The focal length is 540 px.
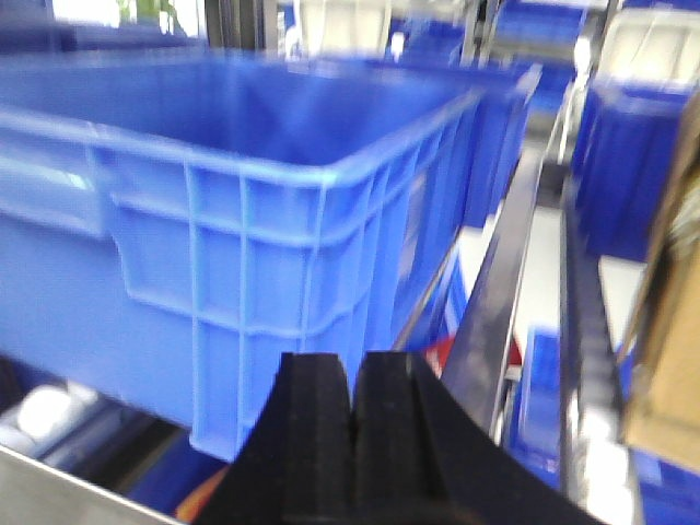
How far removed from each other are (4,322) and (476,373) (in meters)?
0.298

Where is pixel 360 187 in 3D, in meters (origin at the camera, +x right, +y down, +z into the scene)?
(0.005, -0.027, 0.256)

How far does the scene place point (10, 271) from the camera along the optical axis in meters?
0.307

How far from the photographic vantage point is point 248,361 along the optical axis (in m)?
0.268

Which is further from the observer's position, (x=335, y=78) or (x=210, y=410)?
(x=335, y=78)

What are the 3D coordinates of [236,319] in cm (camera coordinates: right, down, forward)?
(-5.5, 3.7, 26.3)

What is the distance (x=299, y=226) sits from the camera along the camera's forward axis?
235 mm

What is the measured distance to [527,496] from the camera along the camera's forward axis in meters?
0.071

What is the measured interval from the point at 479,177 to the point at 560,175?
50.3cm

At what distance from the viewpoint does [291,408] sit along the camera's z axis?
3.70 inches

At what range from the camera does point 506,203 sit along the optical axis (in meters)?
0.745

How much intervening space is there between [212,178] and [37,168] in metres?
0.087

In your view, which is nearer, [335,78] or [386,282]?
[386,282]

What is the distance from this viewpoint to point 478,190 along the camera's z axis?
2.157ft

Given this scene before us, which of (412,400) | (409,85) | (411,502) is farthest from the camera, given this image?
(409,85)

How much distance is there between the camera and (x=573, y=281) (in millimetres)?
583

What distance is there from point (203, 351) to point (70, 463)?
0.450 feet

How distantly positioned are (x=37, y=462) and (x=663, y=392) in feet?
1.087

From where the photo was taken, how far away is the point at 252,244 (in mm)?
243

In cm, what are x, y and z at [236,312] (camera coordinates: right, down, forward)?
(-5.5, 3.3, 26.1)

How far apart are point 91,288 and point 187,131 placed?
1.193ft

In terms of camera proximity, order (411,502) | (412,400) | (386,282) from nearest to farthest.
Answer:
1. (411,502)
2. (412,400)
3. (386,282)

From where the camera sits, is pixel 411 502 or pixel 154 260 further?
pixel 154 260
